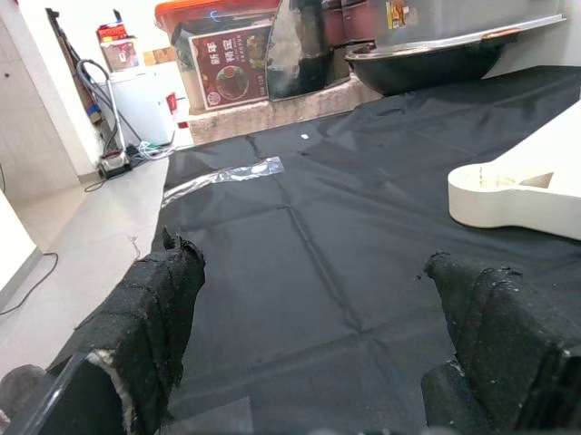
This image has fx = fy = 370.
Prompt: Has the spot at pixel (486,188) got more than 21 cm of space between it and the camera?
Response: yes

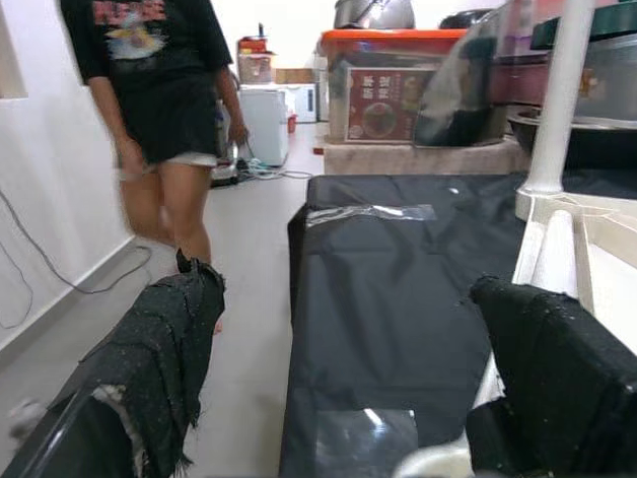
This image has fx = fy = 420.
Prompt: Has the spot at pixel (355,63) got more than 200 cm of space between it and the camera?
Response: no

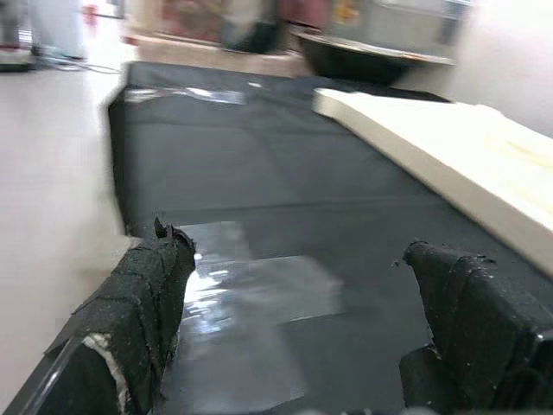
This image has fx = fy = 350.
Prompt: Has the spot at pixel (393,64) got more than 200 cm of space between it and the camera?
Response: no

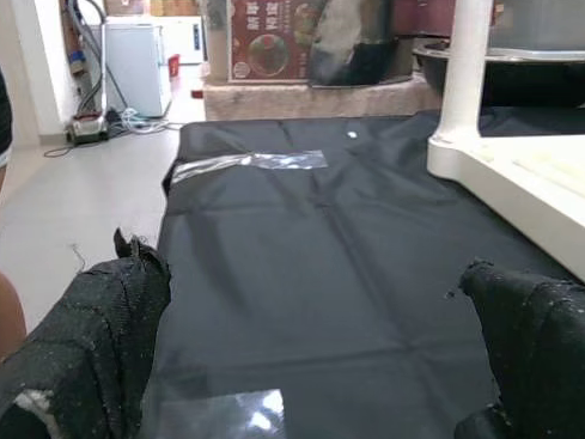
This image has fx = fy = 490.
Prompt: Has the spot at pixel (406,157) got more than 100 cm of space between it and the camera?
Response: no

